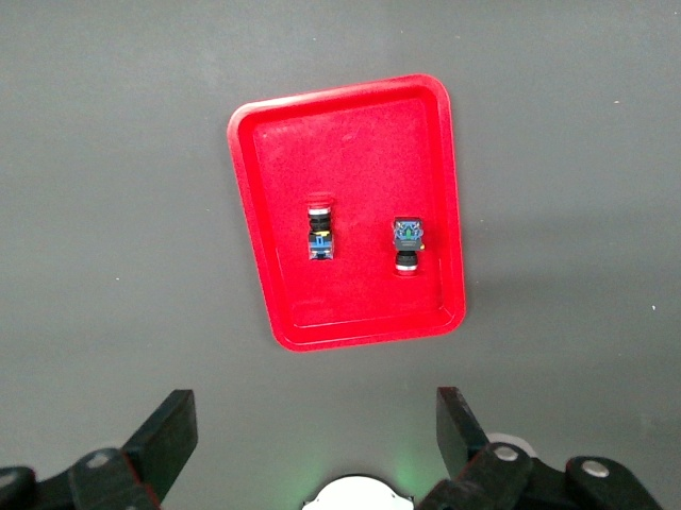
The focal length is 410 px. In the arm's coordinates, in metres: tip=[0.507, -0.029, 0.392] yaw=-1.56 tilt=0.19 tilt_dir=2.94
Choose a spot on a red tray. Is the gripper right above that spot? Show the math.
Red tray: at (367, 148)
Spot straight below the gripper: (348, 224)
Gap right in the image ≈ 0.026 m
Gap up in the image ≈ 0.098 m
Image right, in the arm's axes = (cos(yaw), sin(yaw)) = (cos(-1.56), sin(-1.56)) = (0.011, -1.000)
Image up, in the arm's axes = (-sin(yaw), cos(yaw)) = (1.000, 0.011)
Move = gap right · image right + gap up · image up = 0.026 · (0.011, -1.000) + 0.098 · (1.000, 0.011) = (0.098, -0.025) m
Goal = tip + move = (0.507, -0.029) + (0.098, -0.025) = (0.605, -0.054) m
Length of the move = √(0.098² + (-0.025)²) = 0.101 m
Lined up (within 0.02 m)? 0.101 ≥ 0.02, so no
